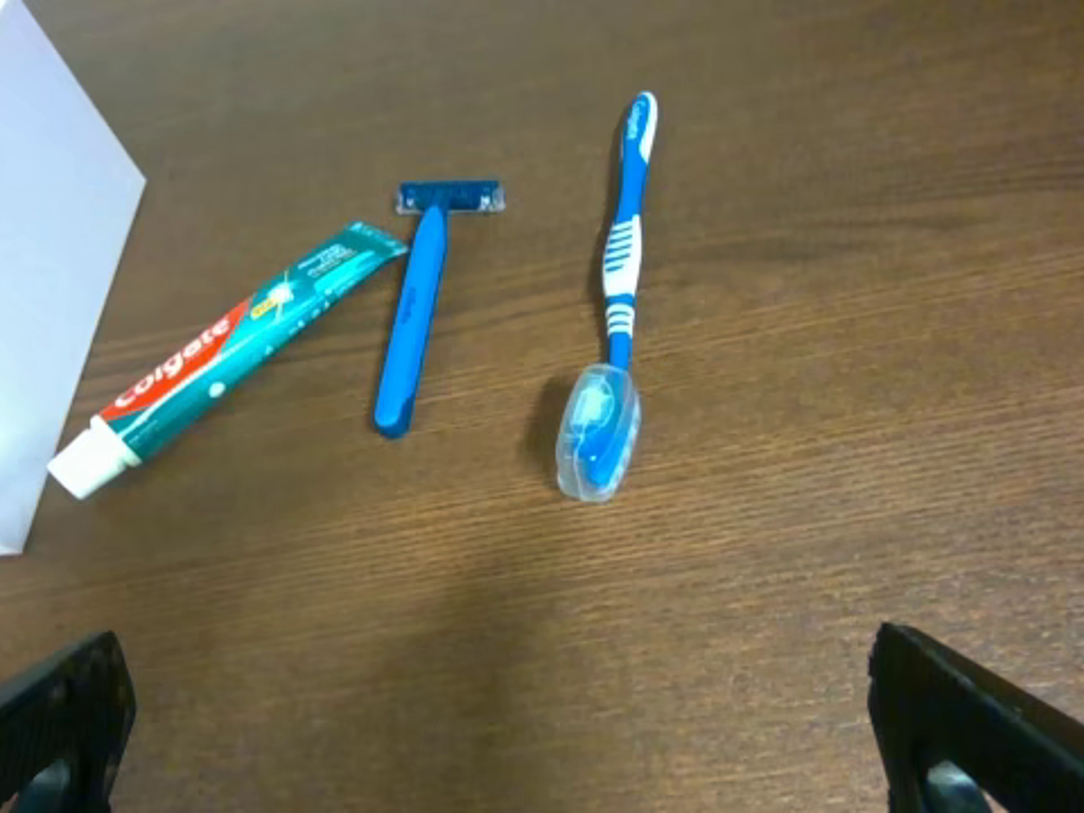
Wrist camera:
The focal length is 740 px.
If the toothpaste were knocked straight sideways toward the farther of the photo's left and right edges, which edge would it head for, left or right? Right.
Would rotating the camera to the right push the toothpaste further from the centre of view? Yes.
